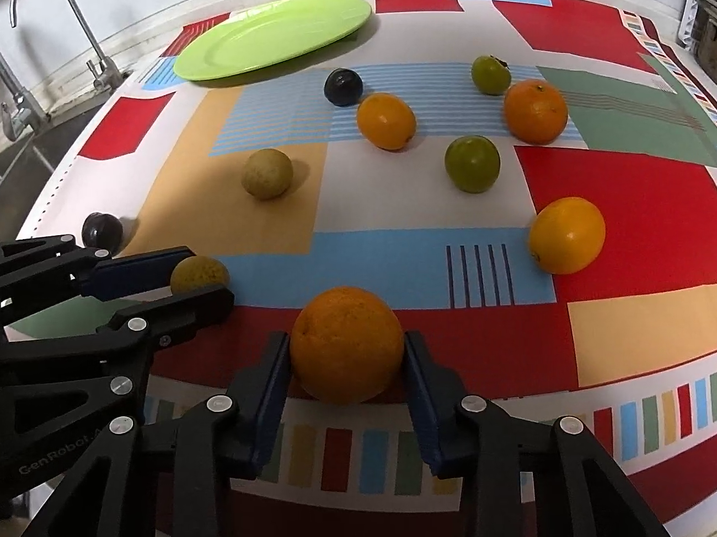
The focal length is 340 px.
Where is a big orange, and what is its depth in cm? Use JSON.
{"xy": [347, 340], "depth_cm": 9.8}
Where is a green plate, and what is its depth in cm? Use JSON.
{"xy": [268, 34], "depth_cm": 32.0}
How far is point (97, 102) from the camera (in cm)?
40.2
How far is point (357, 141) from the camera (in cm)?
19.5
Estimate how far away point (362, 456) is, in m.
0.11
